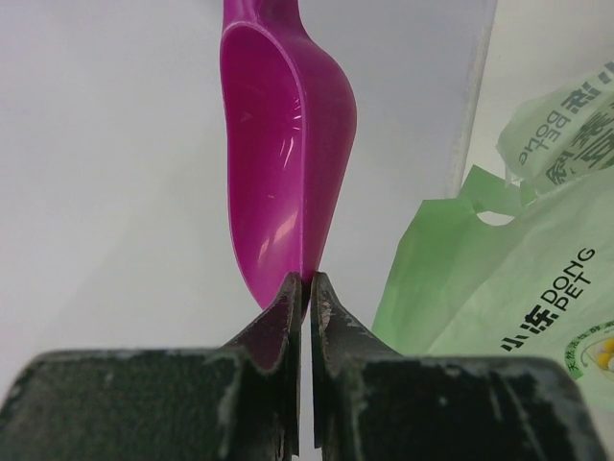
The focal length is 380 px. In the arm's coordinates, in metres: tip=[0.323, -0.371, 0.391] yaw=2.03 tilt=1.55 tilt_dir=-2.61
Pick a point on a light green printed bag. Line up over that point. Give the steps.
Light green printed bag: pixel (523, 287)
Going straight down, the gripper lands at: (578, 308)
Offset right in the picture ~ -0.003 m
Offset up in the picture ~ 0.009 m
Picture right, in the arm's axes = (cos(yaw), sin(yaw)) = (cos(2.03), sin(2.03)) = (-0.443, 0.896)
Picture up, in the arm's axes = (-sin(yaw), cos(yaw)) = (-0.896, -0.443)
Move = offset right * picture right + offset up * picture up = -0.003 * (-0.443, 0.896) + 0.009 * (-0.896, -0.443) = (-0.007, -0.007) m
New position = tip + move = (0.323, -0.371) + (-0.007, -0.007) = (0.316, -0.378) m
Length of the move = sqrt((-0.007)**2 + (-0.007)**2) = 0.010 m
Lined up to begin with (within 0.02 m)? 0.010 < 0.02, so yes
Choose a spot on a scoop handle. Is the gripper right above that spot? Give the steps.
Scoop handle: pixel (265, 13)
Going straight down, the gripper lands at: (578, 308)
Offset right in the picture ~ 0.060 m (as if seen from straight overhead; perspective puts the point's pixel left of the landing spot)
Offset up in the picture ~ 0.076 m
Picture right, in the arm's axes = (cos(yaw), sin(yaw)) = (cos(2.03), sin(2.03)) = (-0.443, 0.896)
Picture up, in the arm's axes = (-sin(yaw), cos(yaw)) = (-0.896, -0.443)
Move = offset right * picture right + offset up * picture up = 0.060 * (-0.443, 0.896) + 0.076 * (-0.896, -0.443) = (-0.095, 0.020) m
New position = tip + move = (0.323, -0.371) + (-0.095, 0.020) = (0.228, -0.351) m
Length of the move = sqrt((-0.095)**2 + 0.020**2) = 0.097 m
Lined up (within 0.02 m)? 0.097 >= 0.02, so no
